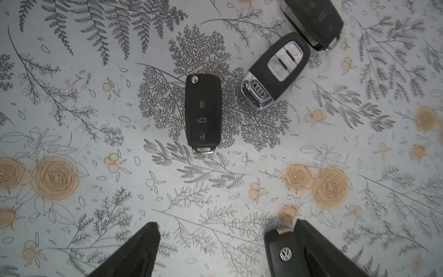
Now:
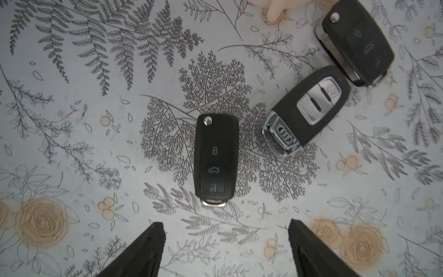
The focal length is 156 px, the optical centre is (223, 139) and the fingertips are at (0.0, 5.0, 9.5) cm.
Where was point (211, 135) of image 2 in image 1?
[198, 91]
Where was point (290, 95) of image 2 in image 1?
[262, 58]
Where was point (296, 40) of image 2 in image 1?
[265, 14]
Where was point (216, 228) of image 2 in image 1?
[207, 176]
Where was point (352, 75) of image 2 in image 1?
[313, 42]
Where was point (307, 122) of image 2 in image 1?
[277, 79]
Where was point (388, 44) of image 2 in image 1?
[337, 13]
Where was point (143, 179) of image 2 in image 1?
[143, 136]
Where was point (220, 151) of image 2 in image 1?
[206, 104]
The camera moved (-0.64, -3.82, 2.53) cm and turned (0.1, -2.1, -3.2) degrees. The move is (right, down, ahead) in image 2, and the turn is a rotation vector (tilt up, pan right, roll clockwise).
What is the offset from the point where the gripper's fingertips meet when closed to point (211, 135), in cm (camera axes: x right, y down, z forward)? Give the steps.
Match in image 1: (198, 91)
Lens distortion: small, but non-square pixels can throw off triangulation
Depth ≈ 11.6 cm
Right of the camera = (x − centre x) × depth ÷ focal length = (211 − 223) × 11.6 ÷ 156 = -0.9 cm
Down from the camera = (y − centre y) × depth ÷ focal length = (135 − 139) × 11.6 ÷ 156 = -0.3 cm
From the fingertips = (right, down, depth) − fingertips = (-0.9, -0.3, 11.6) − (0.0, 5.0, 9.5) = (-0.9, -5.3, 2.1) cm
Would closing now pinch that exact spot? no
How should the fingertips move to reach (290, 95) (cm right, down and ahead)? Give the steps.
Match in image 1: (262, 58)
Lens distortion: small, but non-square pixels can throw off triangulation
Depth ≈ 12.4 cm
Right of the camera ≈ 5.3 cm
Down from the camera ≈ -3.3 cm
From the fingertips = (right, down, depth) − fingertips = (5.3, -3.3, 12.4) − (0.0, 5.0, 9.5) = (5.3, -8.3, 2.9) cm
Would closing now pinch that exact spot? no
